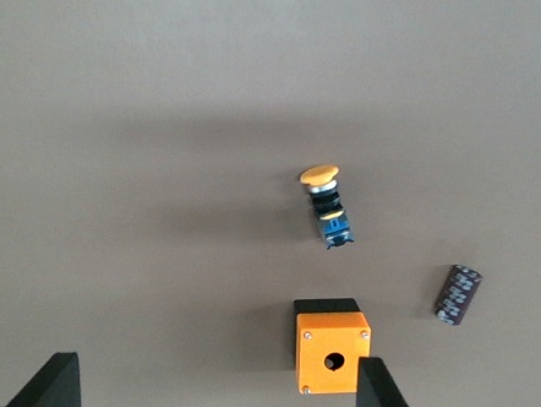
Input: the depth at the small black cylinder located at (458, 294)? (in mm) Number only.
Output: 524
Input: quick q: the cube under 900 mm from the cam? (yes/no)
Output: yes
